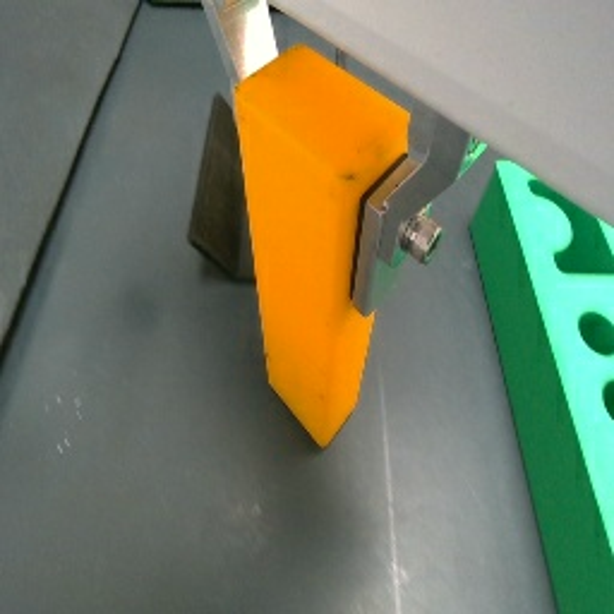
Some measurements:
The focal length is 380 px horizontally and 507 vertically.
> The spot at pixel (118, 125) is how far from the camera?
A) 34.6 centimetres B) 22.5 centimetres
A) 34.6 centimetres
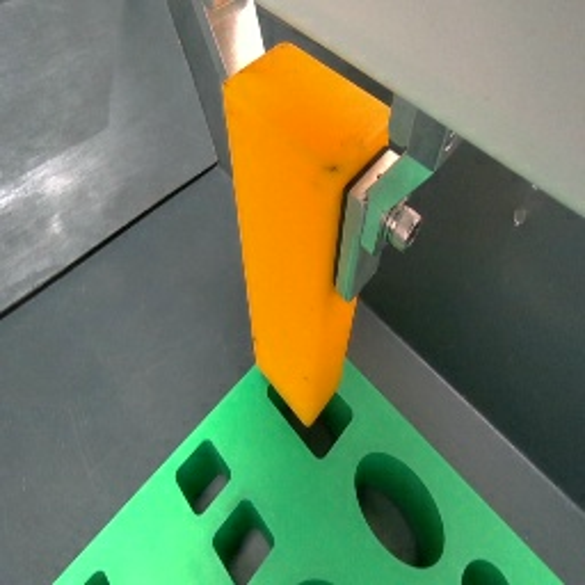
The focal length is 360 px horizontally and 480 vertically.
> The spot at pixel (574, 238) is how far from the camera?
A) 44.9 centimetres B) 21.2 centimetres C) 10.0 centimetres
B) 21.2 centimetres
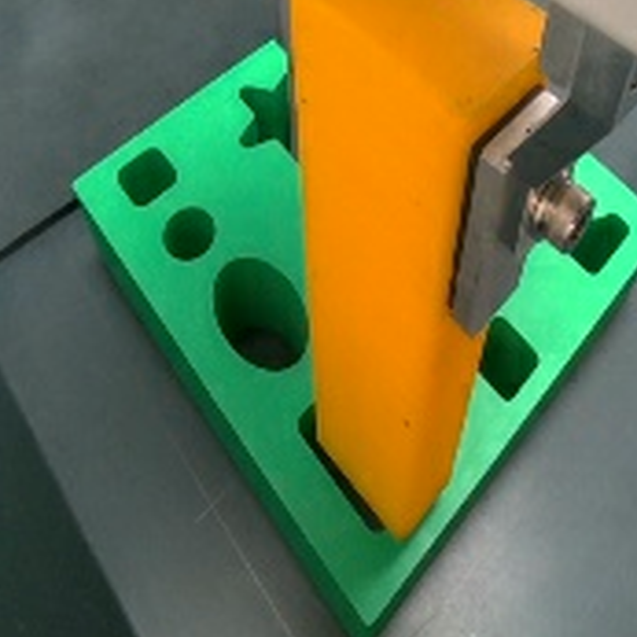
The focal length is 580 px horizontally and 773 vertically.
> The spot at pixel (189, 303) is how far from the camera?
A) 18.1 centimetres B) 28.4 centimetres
B) 28.4 centimetres
